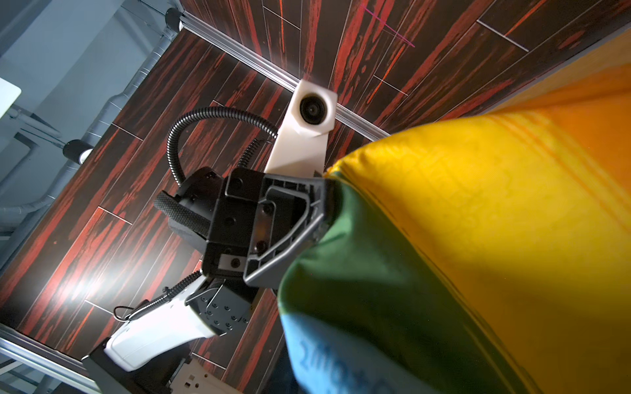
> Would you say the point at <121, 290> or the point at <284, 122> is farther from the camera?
the point at <121, 290>
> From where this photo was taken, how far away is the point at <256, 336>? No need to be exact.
approximately 70 centimeters
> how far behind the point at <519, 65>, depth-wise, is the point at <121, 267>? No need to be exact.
approximately 24 centimeters
